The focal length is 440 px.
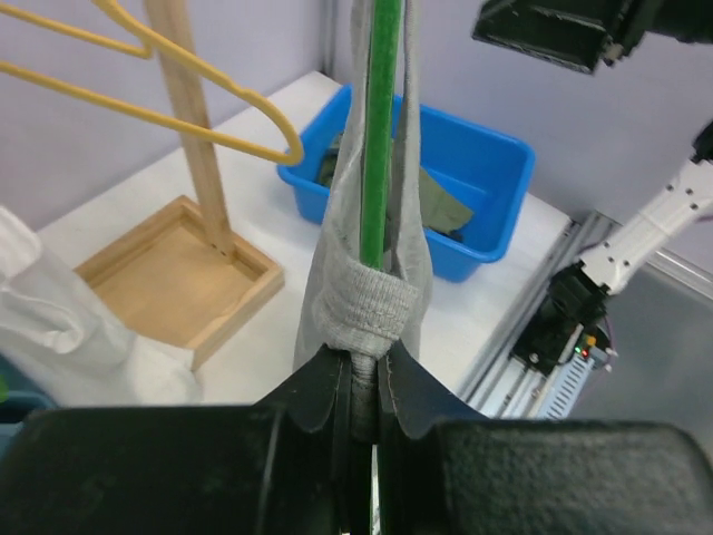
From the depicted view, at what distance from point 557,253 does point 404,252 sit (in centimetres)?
81.1

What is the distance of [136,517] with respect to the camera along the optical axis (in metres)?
0.03

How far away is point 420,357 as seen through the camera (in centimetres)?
68.5

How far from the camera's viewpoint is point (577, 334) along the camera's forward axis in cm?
69.9

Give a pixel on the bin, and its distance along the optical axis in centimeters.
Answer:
(491,149), 83.4 centimeters

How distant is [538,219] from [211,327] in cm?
65.9

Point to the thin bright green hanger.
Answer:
[383, 134]

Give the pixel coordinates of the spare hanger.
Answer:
[293, 144]

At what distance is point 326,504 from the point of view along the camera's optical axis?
5.8 centimetres

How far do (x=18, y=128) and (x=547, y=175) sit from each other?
0.94 m

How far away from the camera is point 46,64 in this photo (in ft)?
2.03

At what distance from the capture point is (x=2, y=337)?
326 mm

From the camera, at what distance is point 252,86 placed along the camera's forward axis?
3.181 ft

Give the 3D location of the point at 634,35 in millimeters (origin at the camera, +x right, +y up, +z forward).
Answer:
(164, 140, 258)

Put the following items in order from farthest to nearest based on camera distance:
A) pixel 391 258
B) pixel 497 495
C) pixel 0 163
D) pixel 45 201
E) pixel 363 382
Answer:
pixel 45 201 > pixel 0 163 > pixel 391 258 > pixel 363 382 > pixel 497 495

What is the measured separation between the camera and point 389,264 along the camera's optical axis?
11.8 cm

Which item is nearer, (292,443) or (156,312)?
(292,443)

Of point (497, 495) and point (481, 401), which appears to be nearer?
point (497, 495)

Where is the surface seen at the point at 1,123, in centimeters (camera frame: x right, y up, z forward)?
(-51.6, 20.8, 61.7)

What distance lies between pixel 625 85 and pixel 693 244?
12.93 inches
